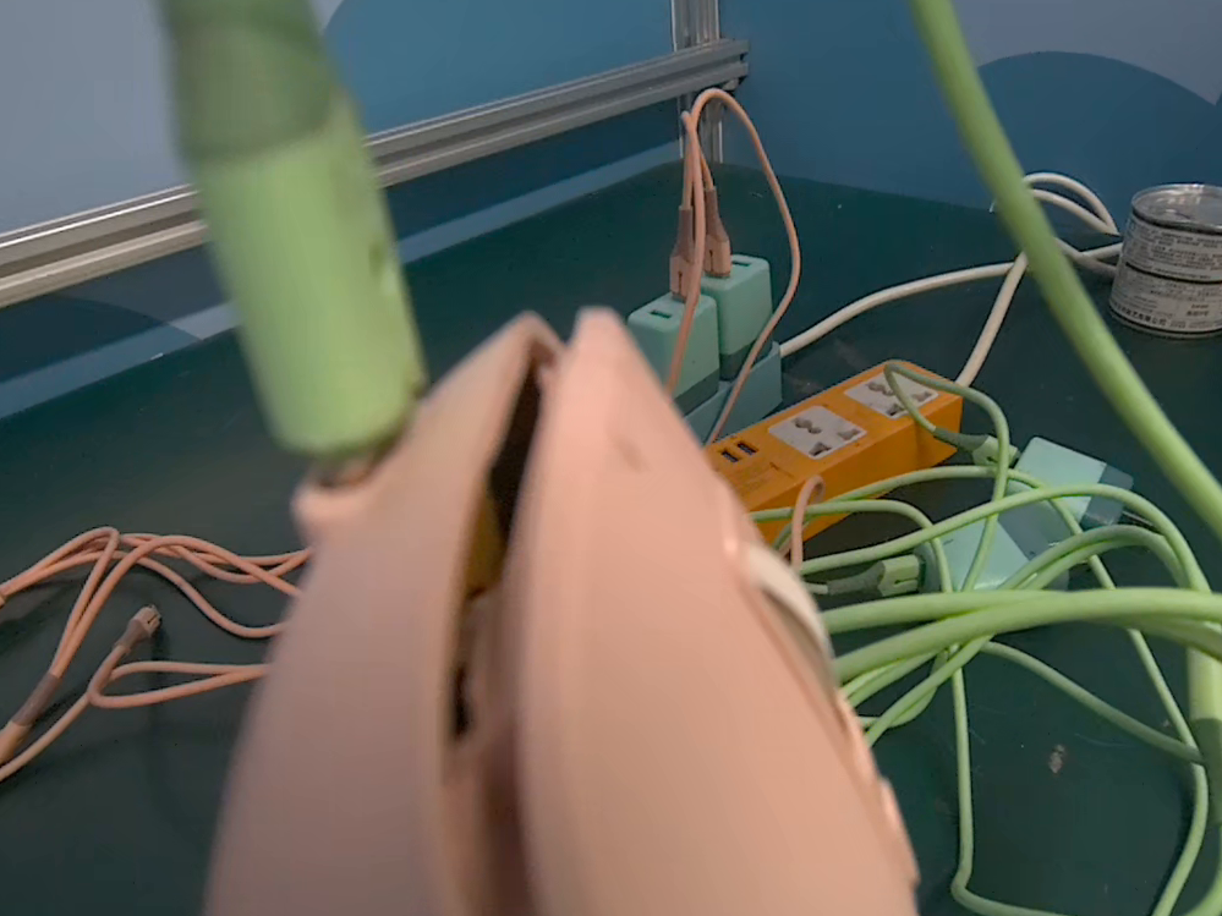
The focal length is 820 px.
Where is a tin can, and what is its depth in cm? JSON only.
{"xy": [1198, 230], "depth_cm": 44.9}
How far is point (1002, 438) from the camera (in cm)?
34.2
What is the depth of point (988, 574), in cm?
29.6
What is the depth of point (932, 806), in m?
0.25
